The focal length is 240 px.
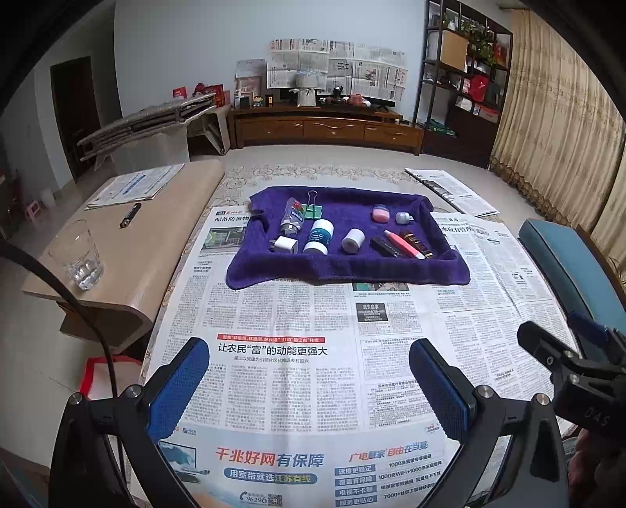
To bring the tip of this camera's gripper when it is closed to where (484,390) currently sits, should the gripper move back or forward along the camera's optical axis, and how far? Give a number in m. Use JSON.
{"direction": "back", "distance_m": 0.070}

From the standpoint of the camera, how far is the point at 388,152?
2.017 meters

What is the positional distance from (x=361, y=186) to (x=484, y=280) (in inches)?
14.43

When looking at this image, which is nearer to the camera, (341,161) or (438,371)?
(438,371)

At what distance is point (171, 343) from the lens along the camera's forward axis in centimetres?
26.9

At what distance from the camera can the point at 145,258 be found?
31.4 centimetres

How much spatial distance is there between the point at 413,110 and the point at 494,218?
228.4 cm

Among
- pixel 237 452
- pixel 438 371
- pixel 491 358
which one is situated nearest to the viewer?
pixel 438 371

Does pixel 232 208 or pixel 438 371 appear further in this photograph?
pixel 232 208

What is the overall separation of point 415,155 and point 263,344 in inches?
95.90

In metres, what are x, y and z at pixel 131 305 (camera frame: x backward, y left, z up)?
(-0.257, 0.238, -0.045)

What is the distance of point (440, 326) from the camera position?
0.297m

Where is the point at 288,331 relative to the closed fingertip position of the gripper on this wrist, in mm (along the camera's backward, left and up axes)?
(-163, 25, -39)

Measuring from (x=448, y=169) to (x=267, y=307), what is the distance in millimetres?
2373

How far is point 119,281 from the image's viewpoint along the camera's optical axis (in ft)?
0.913

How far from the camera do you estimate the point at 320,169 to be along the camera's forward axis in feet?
2.074

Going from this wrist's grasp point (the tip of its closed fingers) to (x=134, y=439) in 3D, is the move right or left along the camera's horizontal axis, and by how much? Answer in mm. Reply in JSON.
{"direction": "left", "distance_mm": 49}

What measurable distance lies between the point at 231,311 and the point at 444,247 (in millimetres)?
358

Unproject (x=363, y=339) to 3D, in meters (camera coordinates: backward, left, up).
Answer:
(-0.286, -0.067, -0.084)

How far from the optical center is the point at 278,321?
0.303 metres

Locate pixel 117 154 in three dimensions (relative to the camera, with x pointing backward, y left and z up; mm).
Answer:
(-1087, 1292, 796)

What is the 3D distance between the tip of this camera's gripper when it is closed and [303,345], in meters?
0.159

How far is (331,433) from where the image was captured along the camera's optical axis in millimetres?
208

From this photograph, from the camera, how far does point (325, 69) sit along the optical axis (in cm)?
157.4

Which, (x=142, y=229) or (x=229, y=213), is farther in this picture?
(x=229, y=213)

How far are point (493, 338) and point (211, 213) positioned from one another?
570 millimetres

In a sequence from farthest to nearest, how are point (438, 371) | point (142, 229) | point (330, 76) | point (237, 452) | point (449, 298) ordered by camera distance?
1. point (330, 76)
2. point (142, 229)
3. point (449, 298)
4. point (237, 452)
5. point (438, 371)
